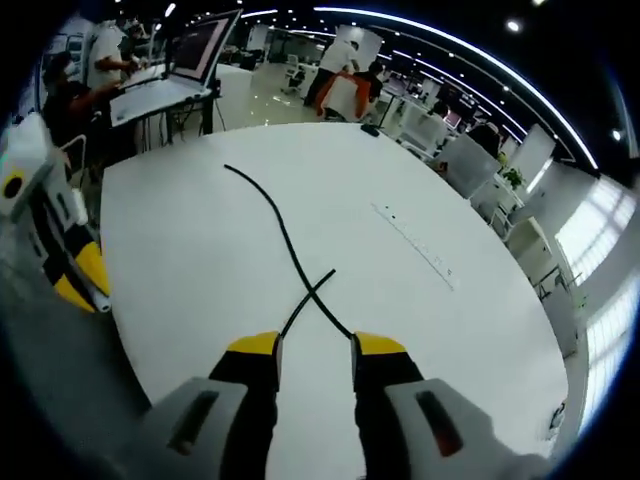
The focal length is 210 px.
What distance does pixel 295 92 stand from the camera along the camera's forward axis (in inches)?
151.22

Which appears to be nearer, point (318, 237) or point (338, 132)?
point (318, 237)

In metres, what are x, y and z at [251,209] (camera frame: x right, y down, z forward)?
(-0.128, -0.063, 0.377)

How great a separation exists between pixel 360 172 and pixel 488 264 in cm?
53.6

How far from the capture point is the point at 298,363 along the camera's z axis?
239 mm

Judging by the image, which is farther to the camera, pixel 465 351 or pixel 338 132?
pixel 338 132

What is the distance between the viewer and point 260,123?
7.635 ft

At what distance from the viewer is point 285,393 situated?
208 mm

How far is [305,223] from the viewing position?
395mm

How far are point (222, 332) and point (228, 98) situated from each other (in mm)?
2210

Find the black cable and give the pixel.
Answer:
(290, 249)

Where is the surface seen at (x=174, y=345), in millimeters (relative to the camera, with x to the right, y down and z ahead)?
(-183, 129, 196)

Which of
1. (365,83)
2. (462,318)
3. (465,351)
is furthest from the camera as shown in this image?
(365,83)

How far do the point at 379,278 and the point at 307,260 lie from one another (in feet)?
0.442

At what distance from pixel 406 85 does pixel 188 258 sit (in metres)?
3.881

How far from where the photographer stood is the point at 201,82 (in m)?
0.345

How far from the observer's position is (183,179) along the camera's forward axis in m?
0.370

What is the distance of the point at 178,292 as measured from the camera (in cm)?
23.9
